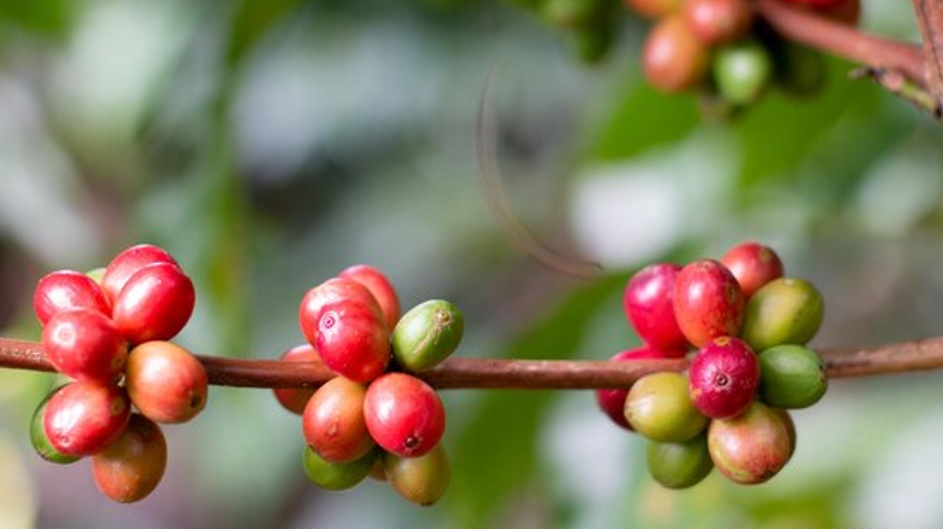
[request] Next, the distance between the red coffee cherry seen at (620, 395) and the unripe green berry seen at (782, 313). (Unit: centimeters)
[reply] 3.3 cm.
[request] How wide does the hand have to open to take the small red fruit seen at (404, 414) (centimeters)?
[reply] 1.3 cm.
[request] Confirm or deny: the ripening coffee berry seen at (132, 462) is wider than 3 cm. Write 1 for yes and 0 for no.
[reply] 0
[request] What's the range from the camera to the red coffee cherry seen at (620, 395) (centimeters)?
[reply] 37.7 cm.
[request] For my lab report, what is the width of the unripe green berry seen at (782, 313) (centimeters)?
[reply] 1.2 cm.
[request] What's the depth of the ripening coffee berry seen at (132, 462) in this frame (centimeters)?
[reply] 33.7 cm.
